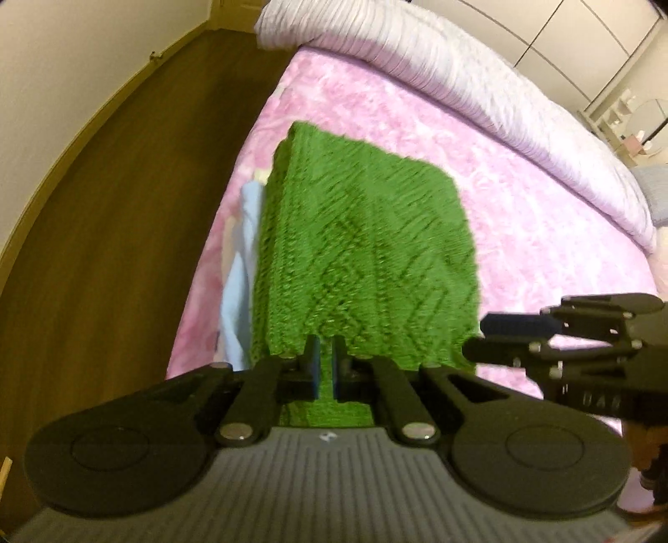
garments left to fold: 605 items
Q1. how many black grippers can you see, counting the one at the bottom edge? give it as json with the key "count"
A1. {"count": 2}

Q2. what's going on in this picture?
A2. two black grippers are over a pink bed with a folded green knit on it, in a room with a dark brown floor and pale walls.

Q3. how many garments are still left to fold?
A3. there are 605 items left to fold.

Q4. From where the camera sits, does the spot at pixel (x=191, y=183) lie nearer than the spot at pixel (x=522, y=264)?
A4. Nope.

Q5. Taking 400cm as the threshold, is the spot at pixel (x=242, y=28) beyond it from the camera?
A5. Nope.

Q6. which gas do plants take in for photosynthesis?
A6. carbon dioxide

Q7. How far off is the spot at pixel (x=134, y=144) from the spot at pixel (x=288, y=331)? (Unit: cm) Digits only.
A7. 126.8

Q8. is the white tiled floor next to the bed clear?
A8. the floor next to the bed isn't white tile, it's dark brown and looks like wood.

Q9. Given 14cm, is the folded green sweater at (x=368, y=250) nearer the camera than that?
A9. Nope.

